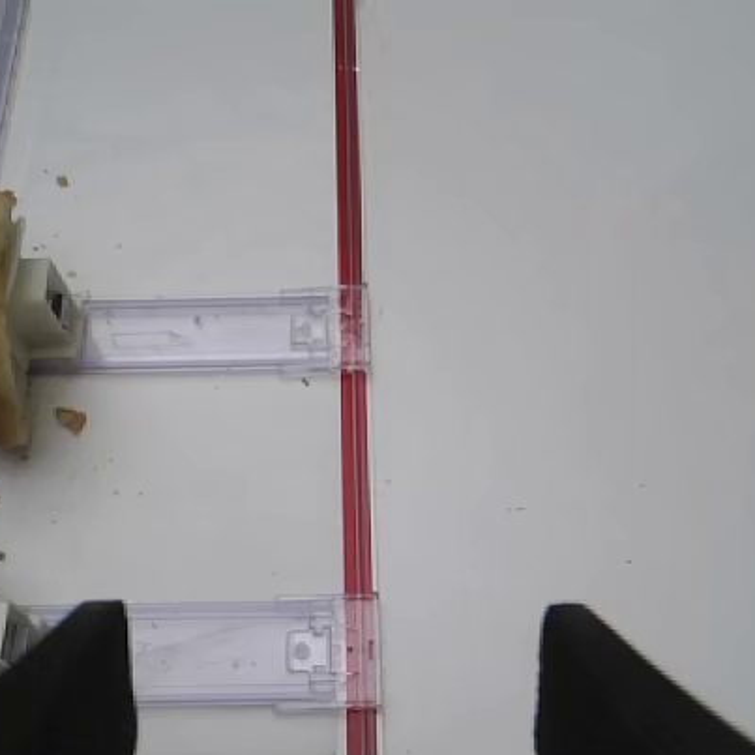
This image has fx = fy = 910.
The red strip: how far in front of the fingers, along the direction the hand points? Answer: 9.6 inches.
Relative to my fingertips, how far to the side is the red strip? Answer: 0.4 inches right to line up with the red strip.
